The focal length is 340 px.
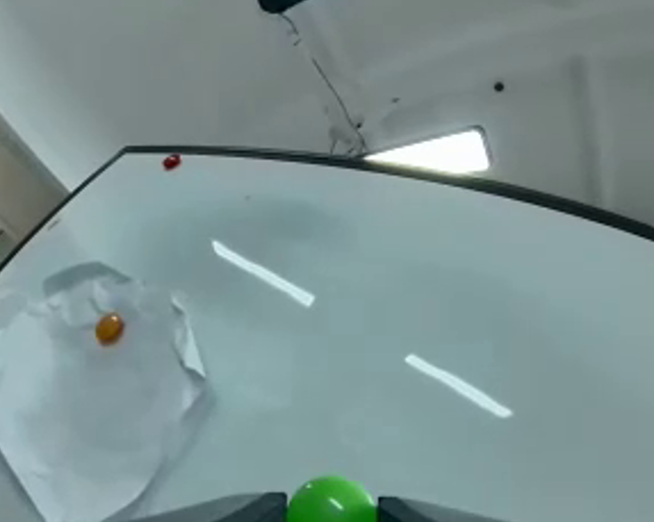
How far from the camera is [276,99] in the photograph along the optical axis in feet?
7.395

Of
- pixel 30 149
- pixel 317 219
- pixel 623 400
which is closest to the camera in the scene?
pixel 623 400

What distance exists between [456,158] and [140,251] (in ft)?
4.820

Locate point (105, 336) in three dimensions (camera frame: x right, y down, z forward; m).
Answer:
(-0.208, 0.064, 0.284)

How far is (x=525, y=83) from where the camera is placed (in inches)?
73.46

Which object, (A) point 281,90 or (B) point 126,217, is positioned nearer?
(B) point 126,217

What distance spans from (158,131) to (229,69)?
2.326 ft

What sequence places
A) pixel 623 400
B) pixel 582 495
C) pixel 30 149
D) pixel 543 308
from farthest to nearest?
pixel 30 149, pixel 543 308, pixel 623 400, pixel 582 495

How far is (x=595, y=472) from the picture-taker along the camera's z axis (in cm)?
14.6

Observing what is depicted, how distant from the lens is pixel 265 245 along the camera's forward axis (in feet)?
1.101

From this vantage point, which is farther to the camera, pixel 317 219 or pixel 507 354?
pixel 317 219

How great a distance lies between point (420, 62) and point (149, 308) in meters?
2.367

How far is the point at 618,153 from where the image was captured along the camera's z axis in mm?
1772

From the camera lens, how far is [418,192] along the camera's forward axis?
1.162 feet

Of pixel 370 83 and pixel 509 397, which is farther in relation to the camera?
pixel 370 83

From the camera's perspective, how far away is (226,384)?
23.3 cm

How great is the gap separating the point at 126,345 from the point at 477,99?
242.0 centimetres

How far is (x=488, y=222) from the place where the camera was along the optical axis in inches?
12.09

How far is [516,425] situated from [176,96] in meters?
2.933

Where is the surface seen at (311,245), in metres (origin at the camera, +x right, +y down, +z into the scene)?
(-0.015, -0.015, 0.324)

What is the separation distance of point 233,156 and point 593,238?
1.490 feet

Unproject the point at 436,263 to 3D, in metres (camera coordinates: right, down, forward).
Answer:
(0.091, 0.000, 0.282)

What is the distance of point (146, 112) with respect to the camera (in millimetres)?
2423
